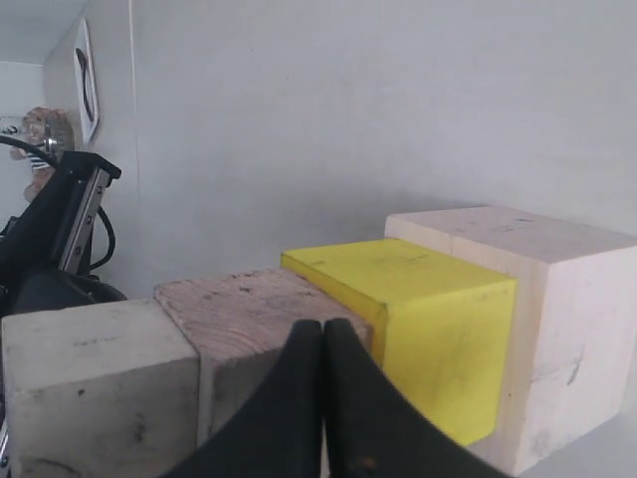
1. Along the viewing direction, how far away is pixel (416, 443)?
6.8 centimeters.
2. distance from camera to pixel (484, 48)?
26.7 centimeters.
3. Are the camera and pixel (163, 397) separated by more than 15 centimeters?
No.
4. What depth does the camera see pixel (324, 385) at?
10.2 centimeters.
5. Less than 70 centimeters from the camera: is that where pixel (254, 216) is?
Yes.
